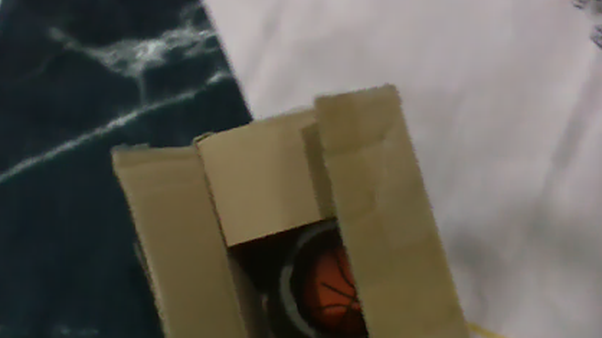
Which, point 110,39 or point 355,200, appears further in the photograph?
point 110,39

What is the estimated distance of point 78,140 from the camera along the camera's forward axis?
475 millimetres

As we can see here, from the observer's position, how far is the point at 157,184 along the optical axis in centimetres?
29.7

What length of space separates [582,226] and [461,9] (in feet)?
0.579

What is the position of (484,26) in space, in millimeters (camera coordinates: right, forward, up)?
(131, 481, 102)

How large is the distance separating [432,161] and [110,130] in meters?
0.236

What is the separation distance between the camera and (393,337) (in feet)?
0.990

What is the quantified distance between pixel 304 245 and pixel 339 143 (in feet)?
0.394

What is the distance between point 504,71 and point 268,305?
23.7cm

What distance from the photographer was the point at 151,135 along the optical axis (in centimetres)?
47.5

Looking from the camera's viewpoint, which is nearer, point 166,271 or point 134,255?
point 166,271

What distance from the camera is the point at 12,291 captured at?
0.467 meters

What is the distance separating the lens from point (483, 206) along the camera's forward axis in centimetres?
47.2

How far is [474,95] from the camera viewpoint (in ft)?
1.566

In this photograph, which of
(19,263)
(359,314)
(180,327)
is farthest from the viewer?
(19,263)

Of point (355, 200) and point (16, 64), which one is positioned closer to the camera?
point (355, 200)

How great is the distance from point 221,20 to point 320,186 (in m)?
0.205

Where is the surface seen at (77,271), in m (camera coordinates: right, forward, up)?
(-0.164, 0.468, -0.075)

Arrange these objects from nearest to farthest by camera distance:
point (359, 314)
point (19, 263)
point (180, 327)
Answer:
point (180, 327) < point (359, 314) < point (19, 263)

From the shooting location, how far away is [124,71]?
479 millimetres

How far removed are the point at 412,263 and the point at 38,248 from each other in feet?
0.955

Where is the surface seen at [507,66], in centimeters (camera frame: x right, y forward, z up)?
(14.7, 47.9, 7.3)

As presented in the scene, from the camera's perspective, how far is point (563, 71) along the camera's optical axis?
18.83 inches
